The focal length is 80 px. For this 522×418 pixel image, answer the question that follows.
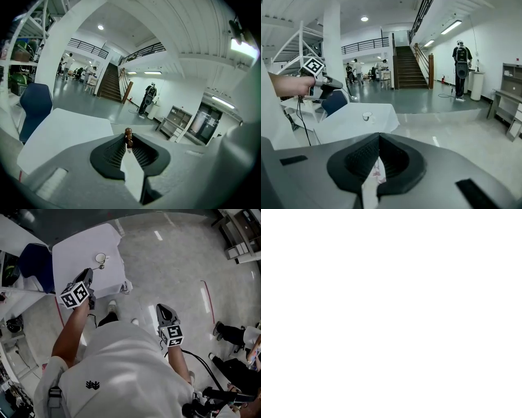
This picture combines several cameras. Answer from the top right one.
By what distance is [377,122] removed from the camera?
0.691 metres

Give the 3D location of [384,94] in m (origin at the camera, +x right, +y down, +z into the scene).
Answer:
(-0.229, -0.332, 2.769)

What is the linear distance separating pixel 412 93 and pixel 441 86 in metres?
1.735

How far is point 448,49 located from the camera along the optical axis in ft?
10.255

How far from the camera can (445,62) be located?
3.637 m

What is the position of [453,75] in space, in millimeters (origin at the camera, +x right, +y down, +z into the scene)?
(2963, -1254, 3204)

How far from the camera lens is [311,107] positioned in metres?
0.943

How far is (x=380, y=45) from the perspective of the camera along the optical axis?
20.449ft

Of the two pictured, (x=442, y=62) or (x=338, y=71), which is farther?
(x=442, y=62)

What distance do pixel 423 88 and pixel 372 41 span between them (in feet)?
21.351

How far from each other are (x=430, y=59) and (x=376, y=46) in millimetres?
5711

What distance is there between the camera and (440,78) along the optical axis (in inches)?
176.40

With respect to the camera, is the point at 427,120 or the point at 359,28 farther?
the point at 359,28

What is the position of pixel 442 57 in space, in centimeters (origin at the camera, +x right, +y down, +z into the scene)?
(293.5, -251.3, 372.6)

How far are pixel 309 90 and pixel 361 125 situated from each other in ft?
1.640

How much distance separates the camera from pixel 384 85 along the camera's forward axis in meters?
3.672

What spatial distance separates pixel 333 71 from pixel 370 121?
4.097 ft

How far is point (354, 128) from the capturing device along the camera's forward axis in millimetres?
619

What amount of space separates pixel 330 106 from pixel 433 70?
11.526 feet

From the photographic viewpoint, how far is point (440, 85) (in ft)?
11.708

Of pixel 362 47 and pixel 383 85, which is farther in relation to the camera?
pixel 362 47

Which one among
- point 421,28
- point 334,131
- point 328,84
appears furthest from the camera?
point 421,28

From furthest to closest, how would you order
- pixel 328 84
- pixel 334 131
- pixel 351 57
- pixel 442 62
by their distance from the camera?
pixel 351 57, pixel 442 62, pixel 334 131, pixel 328 84
